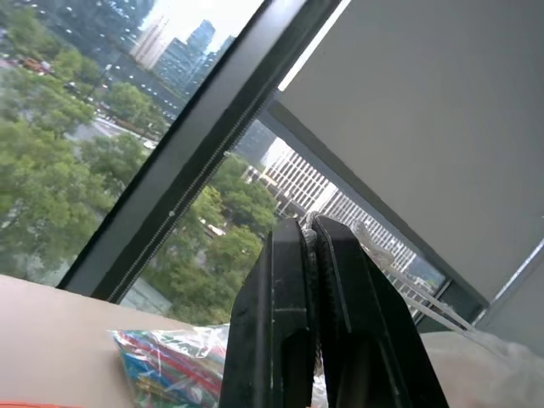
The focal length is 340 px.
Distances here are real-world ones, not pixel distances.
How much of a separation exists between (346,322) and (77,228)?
34.84 inches

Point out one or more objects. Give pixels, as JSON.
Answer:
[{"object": "cord", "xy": [413, 289]}]

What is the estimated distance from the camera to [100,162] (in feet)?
2.57

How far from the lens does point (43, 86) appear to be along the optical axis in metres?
0.72

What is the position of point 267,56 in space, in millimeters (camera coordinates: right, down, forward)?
(-10, -312, 697)

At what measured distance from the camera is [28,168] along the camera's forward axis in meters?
0.74

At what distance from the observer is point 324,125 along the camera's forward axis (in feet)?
2.48

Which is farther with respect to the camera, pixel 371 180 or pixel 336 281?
pixel 371 180

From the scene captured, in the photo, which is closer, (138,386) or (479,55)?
(138,386)

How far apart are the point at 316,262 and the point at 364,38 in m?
0.78

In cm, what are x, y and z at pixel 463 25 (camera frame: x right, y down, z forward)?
(45.9, -43.1, 79.0)

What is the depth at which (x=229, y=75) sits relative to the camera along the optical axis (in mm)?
743

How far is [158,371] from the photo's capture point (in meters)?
0.35

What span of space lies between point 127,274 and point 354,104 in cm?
65.4

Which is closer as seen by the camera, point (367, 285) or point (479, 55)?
point (367, 285)

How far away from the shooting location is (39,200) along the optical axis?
0.77m

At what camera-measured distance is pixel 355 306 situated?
0.205 feet

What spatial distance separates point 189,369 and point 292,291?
14.43 inches
